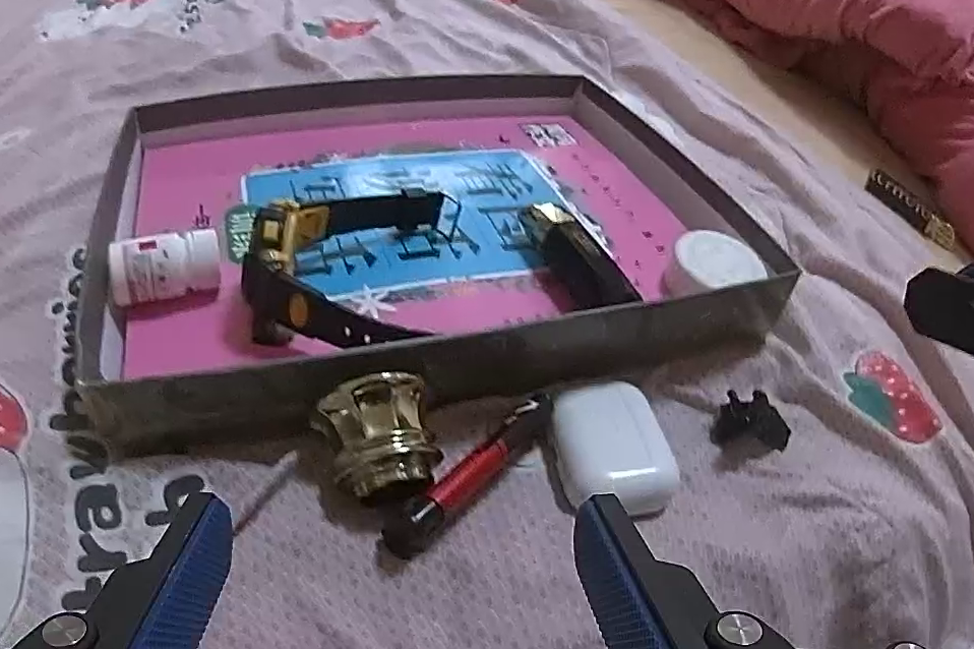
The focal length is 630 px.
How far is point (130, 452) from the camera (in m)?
0.205
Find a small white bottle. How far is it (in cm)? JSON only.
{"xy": [150, 269], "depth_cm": 23.8}
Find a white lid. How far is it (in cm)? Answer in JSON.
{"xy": [710, 259], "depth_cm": 27.2}
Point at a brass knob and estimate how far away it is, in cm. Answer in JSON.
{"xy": [370, 420], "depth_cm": 20.0}
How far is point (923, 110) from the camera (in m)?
0.449
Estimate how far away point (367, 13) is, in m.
0.556
